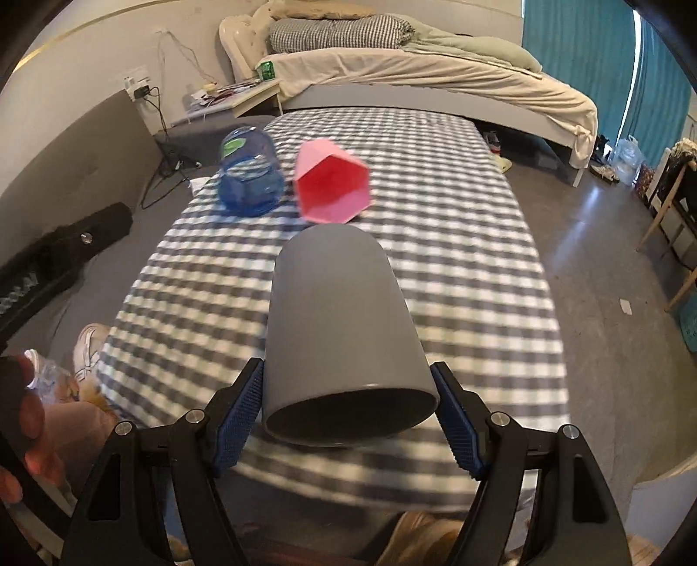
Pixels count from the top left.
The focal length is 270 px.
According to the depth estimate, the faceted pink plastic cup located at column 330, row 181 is 209 millimetres from the camera.
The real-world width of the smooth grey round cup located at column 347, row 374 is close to 62 millimetres.
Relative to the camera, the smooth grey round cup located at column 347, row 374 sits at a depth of 79 millimetres.
